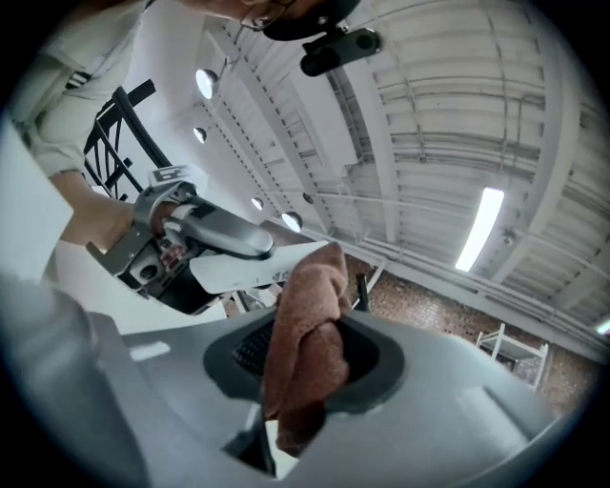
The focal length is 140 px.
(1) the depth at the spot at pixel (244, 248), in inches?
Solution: Around 4.3in.
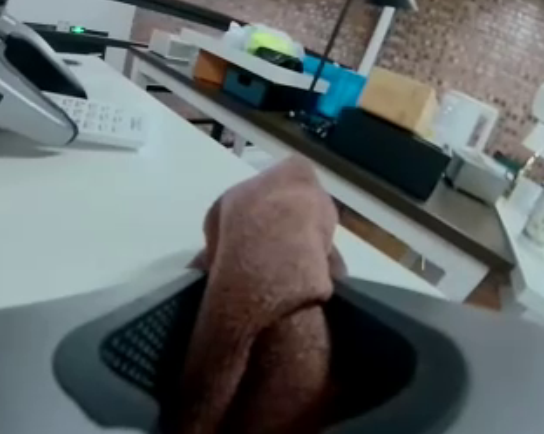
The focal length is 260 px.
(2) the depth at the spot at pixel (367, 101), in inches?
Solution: Around 17.0in.
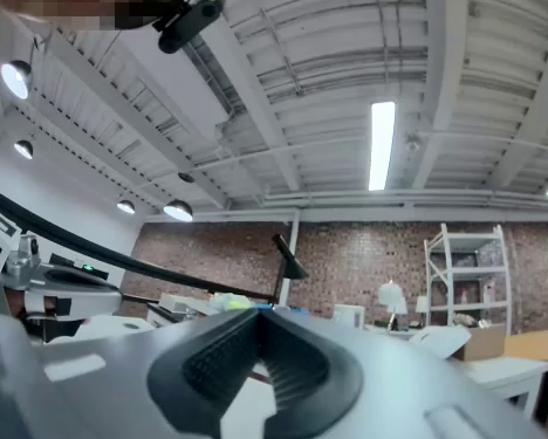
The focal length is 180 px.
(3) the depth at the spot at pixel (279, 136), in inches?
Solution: Around 84.1in.
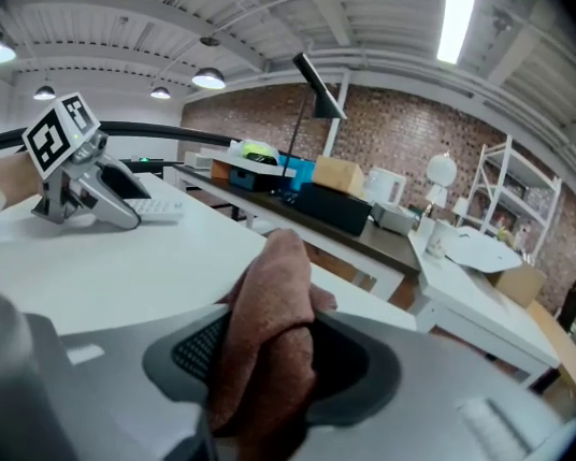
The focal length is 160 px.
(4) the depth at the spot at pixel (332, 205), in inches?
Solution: Around 16.4in.
